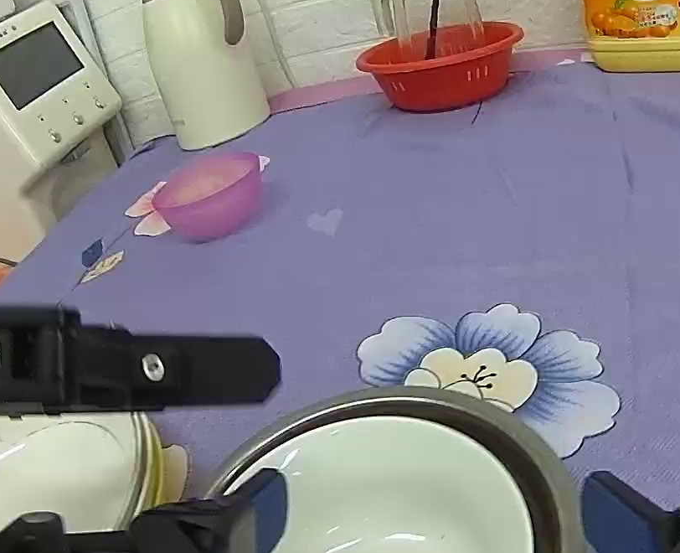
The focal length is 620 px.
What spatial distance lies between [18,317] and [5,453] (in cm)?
28.6

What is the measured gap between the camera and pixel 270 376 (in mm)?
165

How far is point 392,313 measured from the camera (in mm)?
369

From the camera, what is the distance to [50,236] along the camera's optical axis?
0.70 metres

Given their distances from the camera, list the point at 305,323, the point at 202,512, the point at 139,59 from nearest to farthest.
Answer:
the point at 202,512 < the point at 305,323 < the point at 139,59

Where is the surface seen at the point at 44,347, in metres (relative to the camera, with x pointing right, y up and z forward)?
(-0.058, -0.013, 0.112)

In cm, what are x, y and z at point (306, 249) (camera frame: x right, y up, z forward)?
(-2.5, 2.0, 46.6)

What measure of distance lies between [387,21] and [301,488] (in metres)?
0.52

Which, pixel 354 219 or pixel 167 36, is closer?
pixel 354 219

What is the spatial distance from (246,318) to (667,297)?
0.26 m

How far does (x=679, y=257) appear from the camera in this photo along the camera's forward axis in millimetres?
327

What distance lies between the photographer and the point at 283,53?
84.3 centimetres

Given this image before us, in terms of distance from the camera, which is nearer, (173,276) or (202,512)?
(202,512)

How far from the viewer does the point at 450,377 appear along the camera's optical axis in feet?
1.01

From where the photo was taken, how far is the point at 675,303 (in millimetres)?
298

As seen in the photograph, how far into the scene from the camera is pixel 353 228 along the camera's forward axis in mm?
472

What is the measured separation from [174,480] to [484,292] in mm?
203

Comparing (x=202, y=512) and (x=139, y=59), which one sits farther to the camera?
(x=139, y=59)

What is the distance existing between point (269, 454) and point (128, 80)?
2.852 feet

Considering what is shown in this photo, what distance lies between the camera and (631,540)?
3.76 inches

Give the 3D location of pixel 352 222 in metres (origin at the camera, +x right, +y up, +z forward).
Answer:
(0.009, 0.042, 0.483)

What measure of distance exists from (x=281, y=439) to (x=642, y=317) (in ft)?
0.66

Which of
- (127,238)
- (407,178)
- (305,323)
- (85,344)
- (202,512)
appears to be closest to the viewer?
(202,512)
